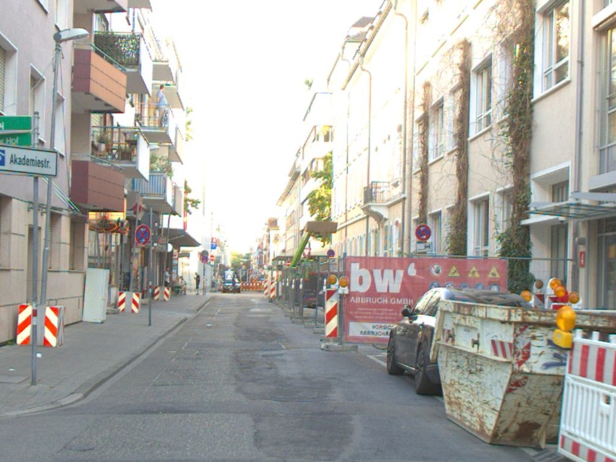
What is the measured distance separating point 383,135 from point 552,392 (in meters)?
44.4

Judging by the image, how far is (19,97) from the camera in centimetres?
2079

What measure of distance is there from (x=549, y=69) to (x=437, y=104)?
8.06m

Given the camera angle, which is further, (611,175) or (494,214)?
(494,214)

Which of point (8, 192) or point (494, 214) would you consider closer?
point (8, 192)

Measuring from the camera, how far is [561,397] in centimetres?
949

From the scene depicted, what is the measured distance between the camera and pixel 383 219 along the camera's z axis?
172 ft

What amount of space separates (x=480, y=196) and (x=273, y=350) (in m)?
12.6

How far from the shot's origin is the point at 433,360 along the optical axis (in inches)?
490

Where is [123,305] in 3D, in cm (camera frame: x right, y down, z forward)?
(-694, 267, 3966)

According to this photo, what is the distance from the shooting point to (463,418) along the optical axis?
11.3 metres

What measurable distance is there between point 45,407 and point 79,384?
6.36 ft

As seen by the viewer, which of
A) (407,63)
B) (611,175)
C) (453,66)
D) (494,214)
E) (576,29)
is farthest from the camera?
(407,63)

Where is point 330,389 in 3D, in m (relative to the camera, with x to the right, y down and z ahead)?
(0.30, 2.05, 14.37)

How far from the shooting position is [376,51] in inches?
2229

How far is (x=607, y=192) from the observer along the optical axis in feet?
63.7

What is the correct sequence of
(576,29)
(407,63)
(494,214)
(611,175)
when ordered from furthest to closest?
(407,63), (494,214), (576,29), (611,175)

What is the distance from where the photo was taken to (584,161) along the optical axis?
885 inches

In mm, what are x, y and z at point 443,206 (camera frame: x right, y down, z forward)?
(4788, -840, 37985)

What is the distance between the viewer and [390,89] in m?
51.7

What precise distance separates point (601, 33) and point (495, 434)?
45.8ft

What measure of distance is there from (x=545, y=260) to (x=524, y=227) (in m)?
0.92

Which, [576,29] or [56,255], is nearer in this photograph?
[576,29]
